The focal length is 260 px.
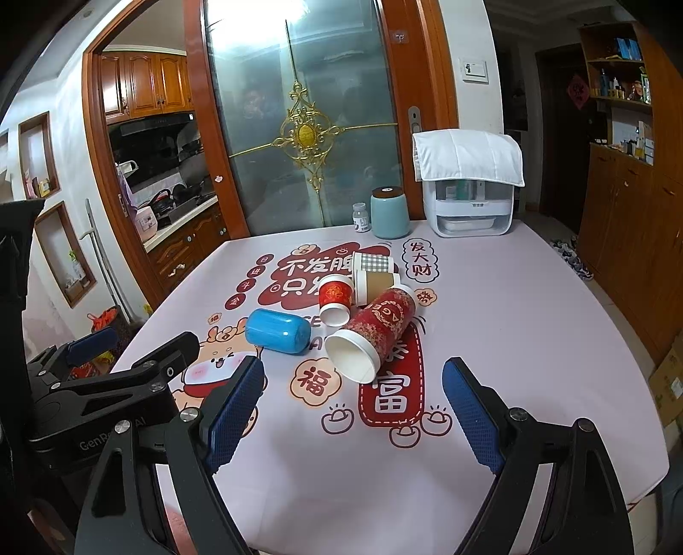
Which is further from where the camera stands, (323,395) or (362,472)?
(323,395)

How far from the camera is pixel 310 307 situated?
54.6cm

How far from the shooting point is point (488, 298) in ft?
1.595

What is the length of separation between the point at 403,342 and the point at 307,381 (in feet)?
0.564

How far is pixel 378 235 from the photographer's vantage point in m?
0.768

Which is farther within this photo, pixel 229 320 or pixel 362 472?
pixel 229 320

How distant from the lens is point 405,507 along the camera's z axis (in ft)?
0.721

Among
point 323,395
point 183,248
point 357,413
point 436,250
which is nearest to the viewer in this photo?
point 357,413

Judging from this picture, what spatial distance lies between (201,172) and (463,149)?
2.413 metres

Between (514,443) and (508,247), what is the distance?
71.5cm

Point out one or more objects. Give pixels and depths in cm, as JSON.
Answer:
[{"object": "blue cup", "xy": [278, 331], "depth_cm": 42.3}, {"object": "small red cup", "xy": [336, 299], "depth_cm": 46.7}, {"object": "checked cup", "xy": [372, 261], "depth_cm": 54.6}, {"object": "brown-sleeved cup", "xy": [376, 286], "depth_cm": 48.7}, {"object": "tall red patterned paper cup", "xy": [372, 333], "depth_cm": 35.4}]

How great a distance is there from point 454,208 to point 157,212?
1.930 meters

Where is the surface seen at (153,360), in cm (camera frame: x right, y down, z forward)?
(-10.2, 3.5, 10.2)

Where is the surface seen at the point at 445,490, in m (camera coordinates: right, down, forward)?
(0.108, 0.231, 0.227)

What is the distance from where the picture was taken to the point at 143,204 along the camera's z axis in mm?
1581

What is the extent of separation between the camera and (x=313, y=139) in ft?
2.512

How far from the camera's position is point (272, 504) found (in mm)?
234

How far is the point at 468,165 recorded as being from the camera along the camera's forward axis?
1.844 ft
